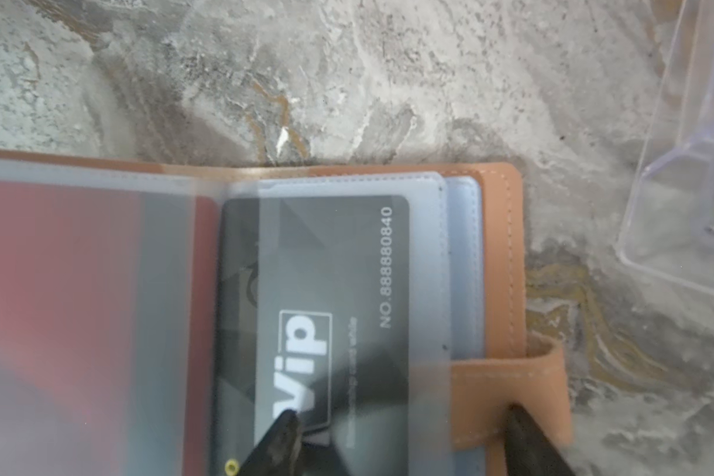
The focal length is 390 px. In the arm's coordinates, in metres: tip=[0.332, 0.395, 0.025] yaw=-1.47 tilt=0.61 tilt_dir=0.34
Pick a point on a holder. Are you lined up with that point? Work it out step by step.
Holder: at (503, 237)
Going straight down, the gripper lands at: (408, 431)
Error right in the image ≈ 0.024 m
Error up in the image ≈ 0.045 m
Image right, in the arm's axes = (cos(yaw), sin(yaw)) = (cos(-1.47), sin(-1.47)) = (0.101, -0.995)
Image up, in the arm's axes = (-sin(yaw), cos(yaw)) = (0.995, 0.101)
Move = error right * image right + error up * image up = 0.024 * (0.101, -0.995) + 0.045 * (0.995, 0.101) = (0.047, -0.019) m
Target = tip + move = (0.332, 0.395) + (0.047, -0.019) = (0.379, 0.376) m
Distance to move = sqrt(0.047^2 + (-0.019)^2) = 0.051 m
Lined up (within 0.02 m)? 0.051 >= 0.02, so no
